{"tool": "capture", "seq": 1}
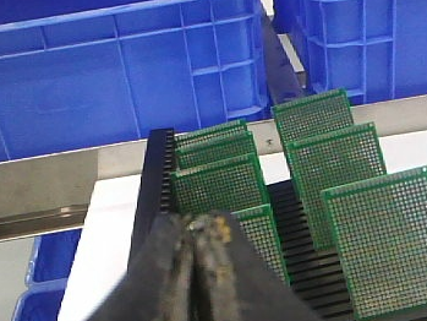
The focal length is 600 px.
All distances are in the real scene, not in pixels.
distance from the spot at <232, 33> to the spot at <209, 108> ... 3.4 in
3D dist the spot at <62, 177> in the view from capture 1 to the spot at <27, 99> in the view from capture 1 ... 3.6 in
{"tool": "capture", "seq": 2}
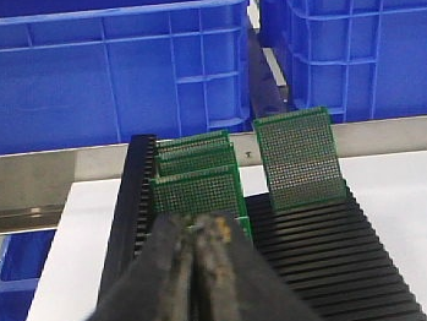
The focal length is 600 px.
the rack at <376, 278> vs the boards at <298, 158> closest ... the rack
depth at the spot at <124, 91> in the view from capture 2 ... 23.4 in
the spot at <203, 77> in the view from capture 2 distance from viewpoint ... 23.3 in
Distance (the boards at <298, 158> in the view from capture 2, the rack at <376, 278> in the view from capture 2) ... 4.9 in
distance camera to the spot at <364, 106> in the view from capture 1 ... 24.3 in
